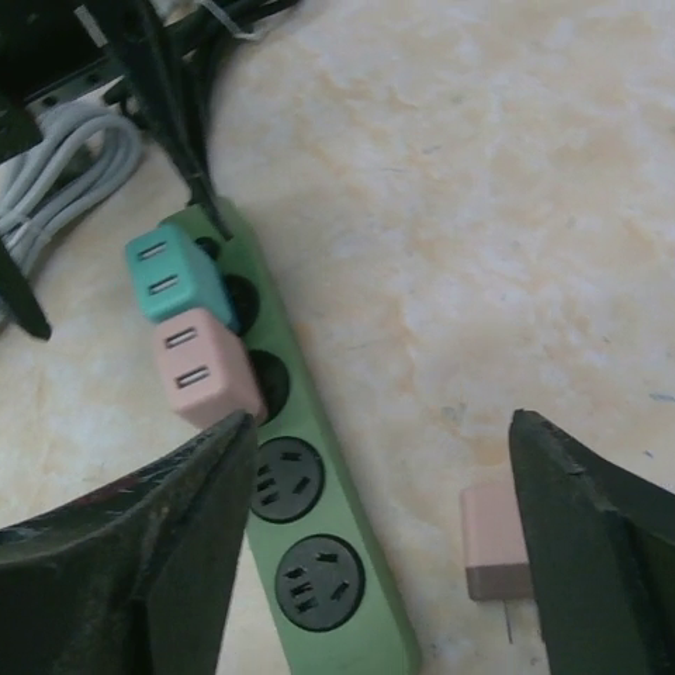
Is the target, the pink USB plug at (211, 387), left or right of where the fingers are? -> left
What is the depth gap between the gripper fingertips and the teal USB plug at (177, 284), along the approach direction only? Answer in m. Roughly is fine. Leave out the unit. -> 0.09
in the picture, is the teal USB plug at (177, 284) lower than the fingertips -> no
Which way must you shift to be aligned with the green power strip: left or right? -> left
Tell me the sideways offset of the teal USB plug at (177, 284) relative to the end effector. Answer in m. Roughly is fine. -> left 0.09
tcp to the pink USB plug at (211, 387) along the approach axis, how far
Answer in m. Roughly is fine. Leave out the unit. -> 0.05
